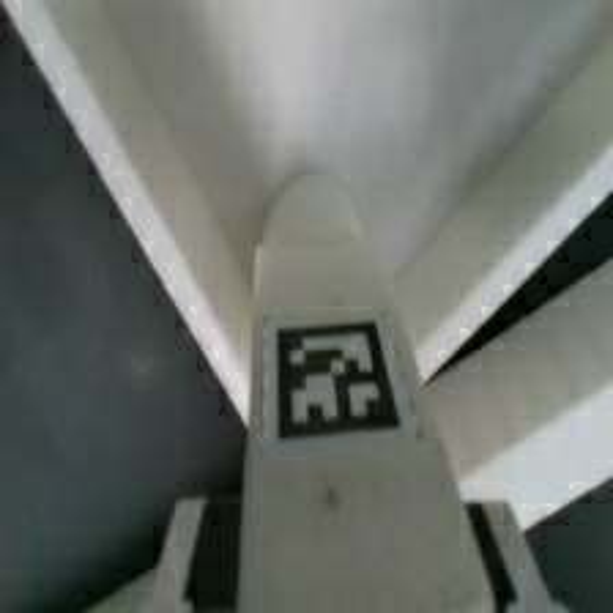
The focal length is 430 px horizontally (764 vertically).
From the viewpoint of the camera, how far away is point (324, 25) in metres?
0.120

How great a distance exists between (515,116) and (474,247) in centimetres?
2.7

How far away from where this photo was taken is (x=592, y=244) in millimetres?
141

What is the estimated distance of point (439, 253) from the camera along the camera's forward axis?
13.4 cm

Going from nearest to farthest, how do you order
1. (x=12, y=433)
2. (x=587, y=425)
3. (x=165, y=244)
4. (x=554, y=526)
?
1. (x=165, y=244)
2. (x=587, y=425)
3. (x=12, y=433)
4. (x=554, y=526)

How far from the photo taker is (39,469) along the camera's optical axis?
0.519ft

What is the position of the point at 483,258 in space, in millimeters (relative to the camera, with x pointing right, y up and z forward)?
(47, 7, 119)

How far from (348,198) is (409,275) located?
0.081 ft

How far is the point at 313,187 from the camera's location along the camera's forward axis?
12.8 centimetres

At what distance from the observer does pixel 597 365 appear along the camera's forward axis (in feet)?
0.408

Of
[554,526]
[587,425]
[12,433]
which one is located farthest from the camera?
[554,526]

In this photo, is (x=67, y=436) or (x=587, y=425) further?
(x=67, y=436)

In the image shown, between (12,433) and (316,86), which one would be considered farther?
(12,433)

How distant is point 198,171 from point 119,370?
0.171 ft

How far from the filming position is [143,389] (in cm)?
15.1

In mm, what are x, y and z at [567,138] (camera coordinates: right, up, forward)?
(70, 25, 119)

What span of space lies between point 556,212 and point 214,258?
91mm

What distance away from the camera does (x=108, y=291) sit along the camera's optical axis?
0.461ft

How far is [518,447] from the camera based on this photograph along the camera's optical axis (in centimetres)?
12.9

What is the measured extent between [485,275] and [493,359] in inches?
1.13

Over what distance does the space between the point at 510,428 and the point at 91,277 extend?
5.21 inches

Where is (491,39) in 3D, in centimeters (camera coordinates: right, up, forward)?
(5.1, 4.2, 12.3)
